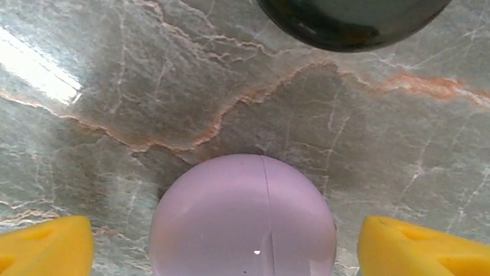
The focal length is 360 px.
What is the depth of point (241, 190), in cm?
8.7
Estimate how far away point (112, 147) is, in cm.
10.0
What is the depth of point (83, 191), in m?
0.104
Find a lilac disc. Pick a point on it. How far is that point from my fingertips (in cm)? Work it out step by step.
Where the fingertips would meet: pixel (226, 232), depth ≈ 9.3 cm
Lilac disc: pixel (242, 243), depth ≈ 8.8 cm
Forward = object depth − fingertip depth = 8.8 − 9.3 = -0.5 cm
Right of the fingertips ≈ 0.4 cm
Down from the fingertips ≈ 0.1 cm
Distance = √(forward² + right² + down²) = √((-0.5)² + 0.4² + 0.1²) = 0.6 cm
